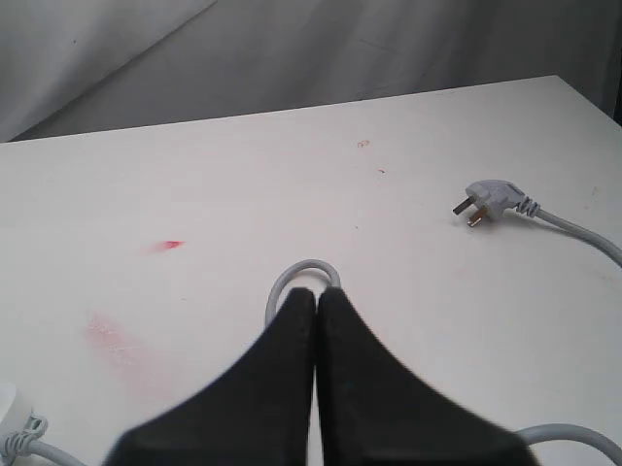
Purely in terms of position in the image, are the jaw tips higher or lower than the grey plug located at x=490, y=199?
Lower.
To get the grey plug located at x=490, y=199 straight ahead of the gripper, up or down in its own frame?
Down.
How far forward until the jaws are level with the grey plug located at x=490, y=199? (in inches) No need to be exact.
11 in.
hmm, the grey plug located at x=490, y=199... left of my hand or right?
Right.
